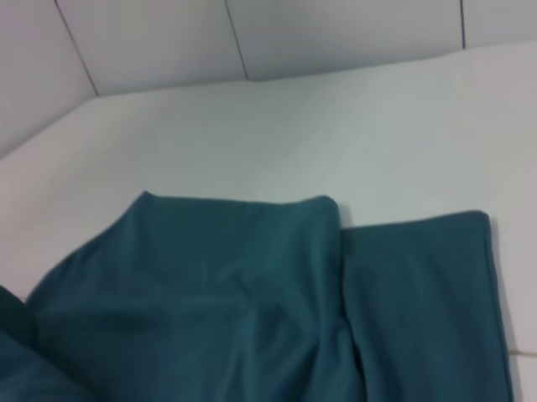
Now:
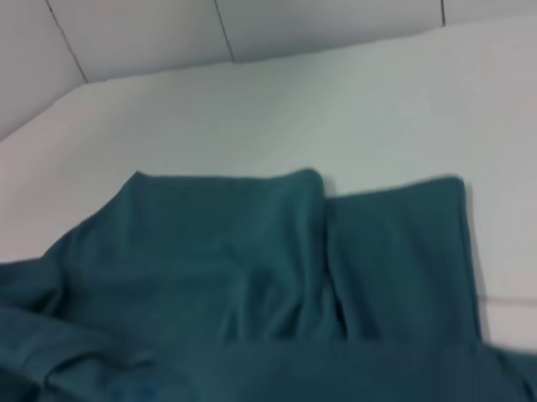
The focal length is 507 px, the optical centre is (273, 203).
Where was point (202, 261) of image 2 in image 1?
[209, 293]
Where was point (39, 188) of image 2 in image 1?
[43, 204]
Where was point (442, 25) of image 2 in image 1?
[462, 48]
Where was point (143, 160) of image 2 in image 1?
[151, 179]
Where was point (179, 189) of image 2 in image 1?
[188, 212]
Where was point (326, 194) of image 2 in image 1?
[342, 225]
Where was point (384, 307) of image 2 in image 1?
[406, 356]
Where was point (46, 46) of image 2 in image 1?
[57, 58]
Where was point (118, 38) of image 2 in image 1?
[130, 52]
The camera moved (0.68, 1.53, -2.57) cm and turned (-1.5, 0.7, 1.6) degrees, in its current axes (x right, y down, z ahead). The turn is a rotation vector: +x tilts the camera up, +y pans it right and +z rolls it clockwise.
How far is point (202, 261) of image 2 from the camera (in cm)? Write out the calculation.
In image 1: (209, 293)
Lens distortion: small
With the camera's turn undone = (209, 293) rotated by (1.5, -0.7, -1.6) degrees = (205, 281)
Parallax in y = 281 - 261 = 20 px
Pixels from centre = 281 - 203 = 78 px
Depth = (focal length * move down - pixels from centre * move ahead) / parallax = (507 * 1.53 - 78 * (-2.57)) / 20 = (775.71 - (-200.46)) / 20 = 976.17 / 20 = 48.8 cm
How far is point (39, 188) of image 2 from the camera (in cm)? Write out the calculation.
In image 1: (43, 204)
Lens distortion: small
With the camera's turn undone = (43, 204) rotated by (1.5, -0.7, -1.6) degrees = (35, 197)
Parallax in y = 197 - 188 = 9 px, too small to triangulate
Estimated depth ~ 75.3 cm
